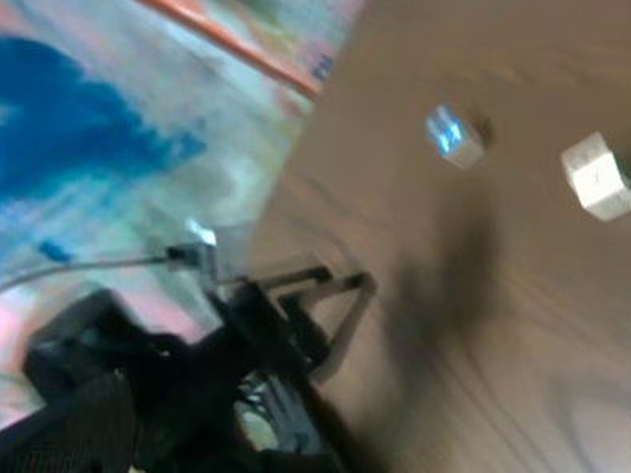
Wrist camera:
The depth offset of pixel 364,68 relative to pixel 525,351 is 37.4 cm.
The depth offset of pixel 525,311 relative to pixel 121,433 is 26.1 cm.
The depth offset of pixel 137,116 relative to pixel 604,467 is 56.3 cm.
The segment joining pixel 364,68 and pixel 137,116 has a length of 36.4 cm.
The depth at pixel 163,229 is 89.9 cm.
Straight-line distance, pixel 604,467 to pixel 525,351: 8.8 cm.
As the crow flies, pixel 525,311 to pixel 163,229 is 67.4 cm.
